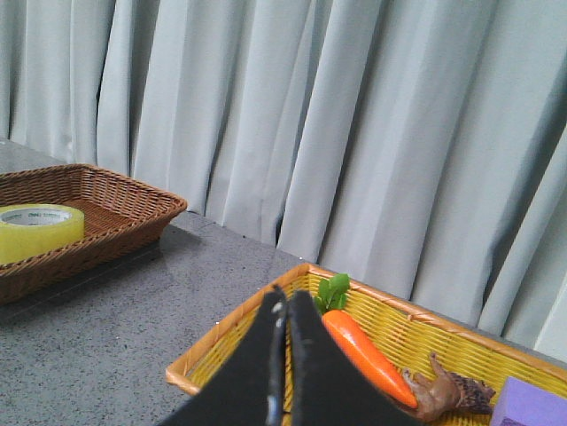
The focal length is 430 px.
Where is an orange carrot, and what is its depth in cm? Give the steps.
Location: (347, 333)
Endpoints: (327, 312), (411, 408)
Span in the image = √((411 − 327)² + (408 − 312)²) = 128 px
Actual span ≈ 13.9 cm
Depth = focal length × actual span ÷ span in the image = 430 × 13.9 ÷ 128 = 46.7 cm
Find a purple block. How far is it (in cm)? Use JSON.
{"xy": [524, 404], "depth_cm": 40.6}
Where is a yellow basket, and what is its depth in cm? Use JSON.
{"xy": [402, 328], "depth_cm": 53.0}
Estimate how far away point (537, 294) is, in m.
0.64
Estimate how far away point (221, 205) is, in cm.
82.2
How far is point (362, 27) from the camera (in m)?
0.63
